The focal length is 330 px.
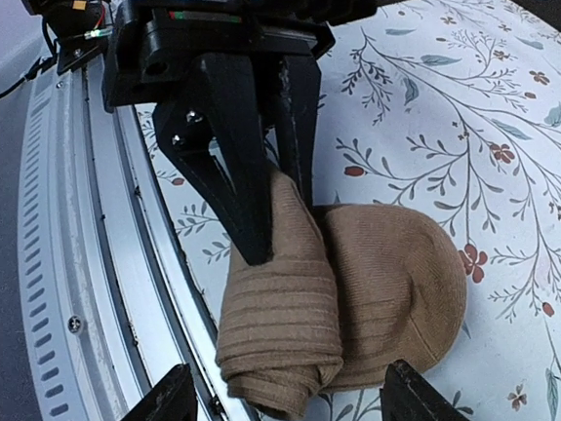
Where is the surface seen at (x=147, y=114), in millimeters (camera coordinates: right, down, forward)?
(-103, -74, 236)

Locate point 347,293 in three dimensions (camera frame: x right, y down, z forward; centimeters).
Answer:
(2.7, 3.3, 12.8)

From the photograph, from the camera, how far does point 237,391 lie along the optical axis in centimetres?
10.1

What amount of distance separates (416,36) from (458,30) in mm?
41

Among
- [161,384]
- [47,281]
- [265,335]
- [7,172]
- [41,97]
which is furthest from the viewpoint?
[41,97]

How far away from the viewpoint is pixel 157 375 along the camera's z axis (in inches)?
5.61

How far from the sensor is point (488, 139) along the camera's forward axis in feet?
0.552

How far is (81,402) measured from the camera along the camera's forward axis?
0.453 ft

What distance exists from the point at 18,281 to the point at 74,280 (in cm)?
6.4

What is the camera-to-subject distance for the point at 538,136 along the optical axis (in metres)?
0.162

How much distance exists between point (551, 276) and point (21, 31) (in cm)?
80.1

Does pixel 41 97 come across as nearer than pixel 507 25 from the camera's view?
No

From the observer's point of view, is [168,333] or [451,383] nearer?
[451,383]

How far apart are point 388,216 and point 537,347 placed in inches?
3.83

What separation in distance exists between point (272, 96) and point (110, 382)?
160mm

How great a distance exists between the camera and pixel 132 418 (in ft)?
0.200

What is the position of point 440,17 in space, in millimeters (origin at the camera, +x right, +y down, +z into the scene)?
(139, -169, 233)

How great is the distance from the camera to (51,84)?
0.311 m

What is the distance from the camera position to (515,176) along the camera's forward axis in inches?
6.06

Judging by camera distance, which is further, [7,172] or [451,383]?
[7,172]

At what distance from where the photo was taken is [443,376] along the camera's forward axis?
11.9 cm

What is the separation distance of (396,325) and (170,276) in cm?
11.4

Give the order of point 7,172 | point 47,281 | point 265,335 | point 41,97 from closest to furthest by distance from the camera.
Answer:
point 265,335
point 47,281
point 7,172
point 41,97
